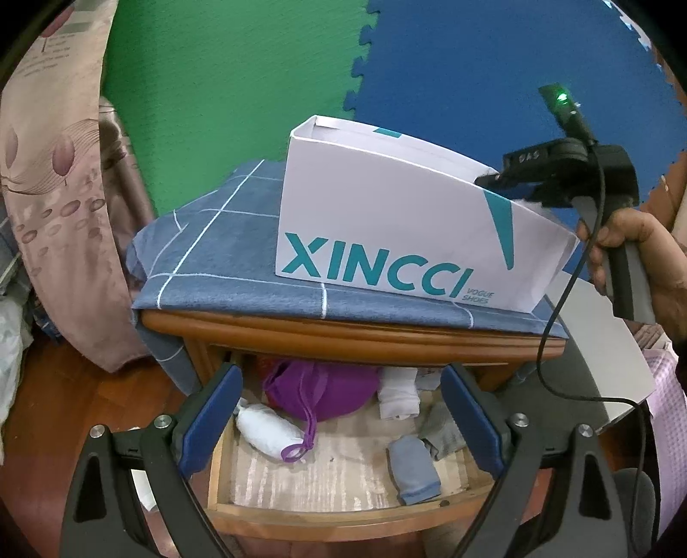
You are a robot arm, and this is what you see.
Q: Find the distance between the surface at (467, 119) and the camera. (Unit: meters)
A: 0.417 m
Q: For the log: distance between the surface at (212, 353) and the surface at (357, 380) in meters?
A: 0.175 m
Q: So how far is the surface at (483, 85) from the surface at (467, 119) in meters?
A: 0.091 m
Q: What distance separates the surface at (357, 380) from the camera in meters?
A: 0.310 m
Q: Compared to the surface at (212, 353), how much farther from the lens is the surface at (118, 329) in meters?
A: 0.171 m
